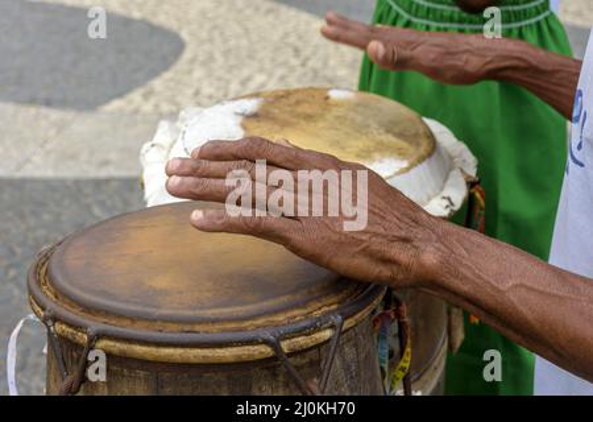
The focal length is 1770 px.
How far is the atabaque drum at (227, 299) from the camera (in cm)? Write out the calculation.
Endpoints: (28, 297), (384, 297)
Actual size ≈ 29.1 cm
Apparent size = 384 − 28 = 356 px
Distance from the camera = focal length × actual size / apparent size = 1770 × 29.1 / 356 = 144.7 cm
